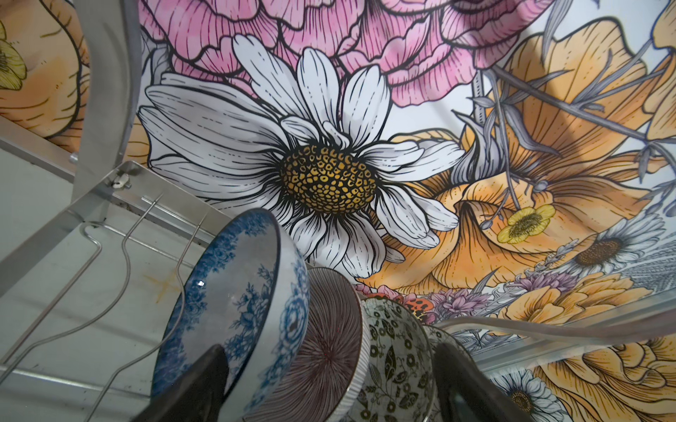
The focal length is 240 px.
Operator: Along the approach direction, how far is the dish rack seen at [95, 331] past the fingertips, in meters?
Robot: ~0.055 m
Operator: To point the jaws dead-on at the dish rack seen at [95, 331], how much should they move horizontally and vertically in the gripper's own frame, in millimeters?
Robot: 163 mm to the left, 49 mm down
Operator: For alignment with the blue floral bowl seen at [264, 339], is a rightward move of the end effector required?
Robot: No
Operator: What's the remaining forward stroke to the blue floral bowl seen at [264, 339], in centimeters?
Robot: ~0.9 cm
